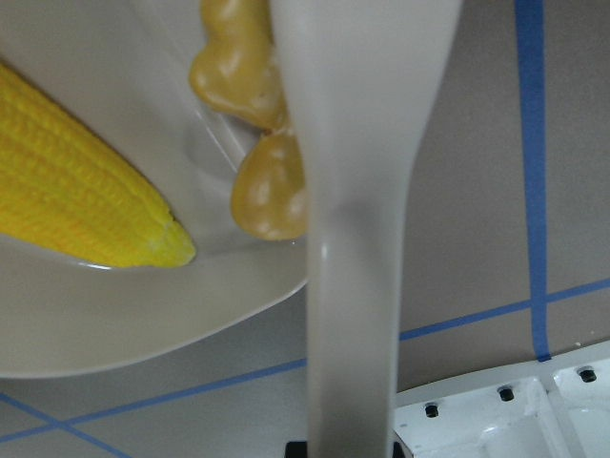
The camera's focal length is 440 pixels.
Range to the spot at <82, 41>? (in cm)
15.6
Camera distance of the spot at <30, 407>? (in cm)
35.3
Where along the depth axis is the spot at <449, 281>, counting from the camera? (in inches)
10.6
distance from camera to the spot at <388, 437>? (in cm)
11.7
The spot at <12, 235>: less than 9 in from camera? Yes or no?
yes
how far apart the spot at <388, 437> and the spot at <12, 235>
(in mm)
140
